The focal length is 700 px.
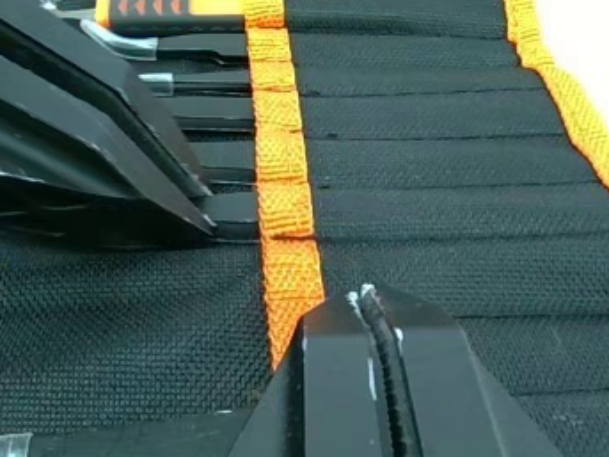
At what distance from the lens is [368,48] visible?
169 mm

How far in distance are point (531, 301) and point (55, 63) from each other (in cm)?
8.9

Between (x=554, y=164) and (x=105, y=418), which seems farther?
(x=554, y=164)

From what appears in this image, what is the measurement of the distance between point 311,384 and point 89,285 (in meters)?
0.055

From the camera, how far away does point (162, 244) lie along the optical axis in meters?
0.114

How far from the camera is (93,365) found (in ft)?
0.340

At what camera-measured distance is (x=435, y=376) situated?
0.225 feet

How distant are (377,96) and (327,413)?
3.89 inches

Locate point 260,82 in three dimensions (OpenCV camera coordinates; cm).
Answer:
(-0.9, -3.0, 14.9)

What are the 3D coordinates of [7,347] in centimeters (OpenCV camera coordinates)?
(-4.5, 1.8, 10.6)

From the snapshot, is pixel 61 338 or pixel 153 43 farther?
pixel 153 43

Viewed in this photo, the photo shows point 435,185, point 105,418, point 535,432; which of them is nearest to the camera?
point 535,432

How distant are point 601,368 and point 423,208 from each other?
0.039 meters

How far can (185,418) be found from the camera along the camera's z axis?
0.312ft

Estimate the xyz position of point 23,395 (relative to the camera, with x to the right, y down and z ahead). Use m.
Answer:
(-0.041, 0.024, 0.100)

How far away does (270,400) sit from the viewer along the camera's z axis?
7.2 centimetres

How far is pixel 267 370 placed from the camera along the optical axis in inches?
4.06

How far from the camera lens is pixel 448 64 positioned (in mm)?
166

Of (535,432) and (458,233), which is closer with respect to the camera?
(535,432)

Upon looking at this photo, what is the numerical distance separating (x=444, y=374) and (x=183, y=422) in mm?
41

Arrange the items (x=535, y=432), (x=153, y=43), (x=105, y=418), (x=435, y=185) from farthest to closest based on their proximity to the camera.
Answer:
(x=153, y=43) → (x=435, y=185) → (x=105, y=418) → (x=535, y=432)

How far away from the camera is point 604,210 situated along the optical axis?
0.404ft
